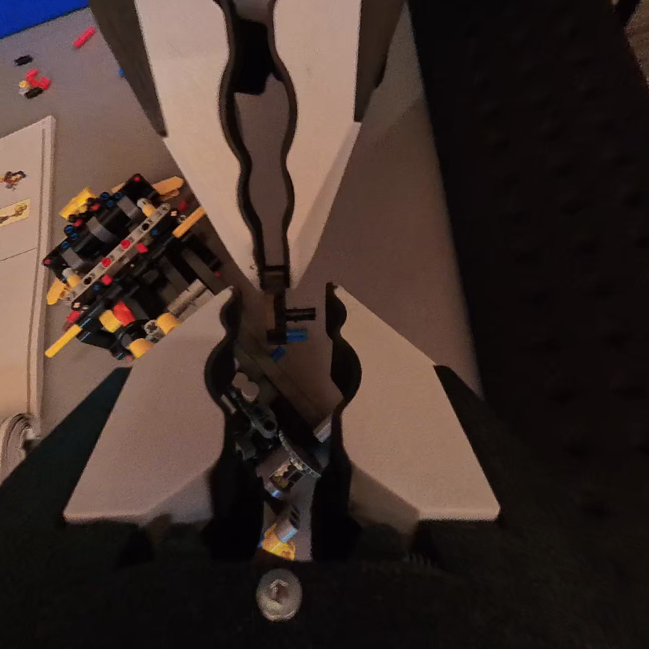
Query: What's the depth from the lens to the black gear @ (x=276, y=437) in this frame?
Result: 18.4 centimeters
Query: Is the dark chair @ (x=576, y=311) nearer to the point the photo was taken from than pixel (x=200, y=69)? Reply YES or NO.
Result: NO
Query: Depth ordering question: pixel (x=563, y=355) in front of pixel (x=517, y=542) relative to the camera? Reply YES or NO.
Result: NO
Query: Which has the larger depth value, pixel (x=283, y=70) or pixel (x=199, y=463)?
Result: pixel (x=283, y=70)
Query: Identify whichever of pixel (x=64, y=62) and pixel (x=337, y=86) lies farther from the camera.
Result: pixel (x=64, y=62)
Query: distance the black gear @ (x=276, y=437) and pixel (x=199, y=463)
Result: 11.8 centimeters
